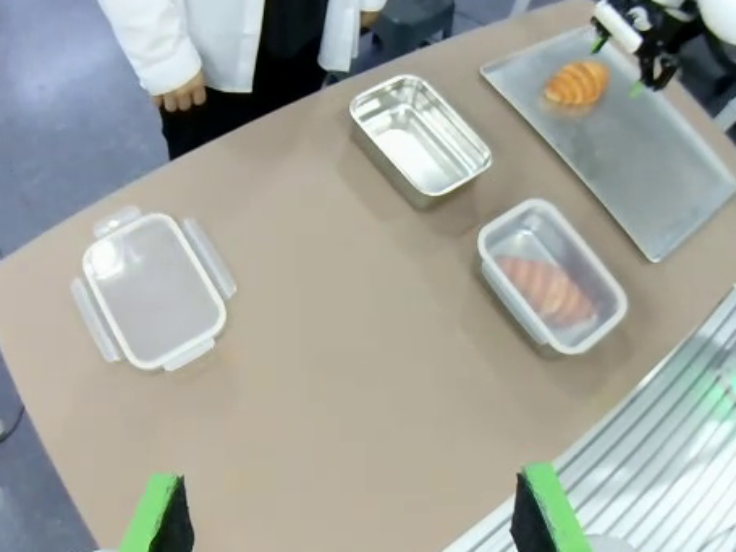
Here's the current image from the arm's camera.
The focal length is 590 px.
(1) The table at (322, 394) or the spot at (279, 143): which one is nearer the camera?
Solution: the table at (322, 394)
(2) What depth would a depth sensor at the camera report for the spot at (503, 12)? Measure in cm.
Solution: around 230.4 centimetres
(3) Looking at this photo, is the spot at (413, 431) or the spot at (670, 376) farther from where the picture was taken?
Solution: the spot at (670, 376)
(4) what depth is the spot at (696, 195) at
Measure in cm.
Solution: around 87.0 centimetres
(5) What's the depth of the spot at (685, 318) in this frame? Measure in cm.
Solution: around 76.7 centimetres
(6) From the camera, how far is the spot at (541, 311)? Measure in cm.
Solution: around 72.0 centimetres
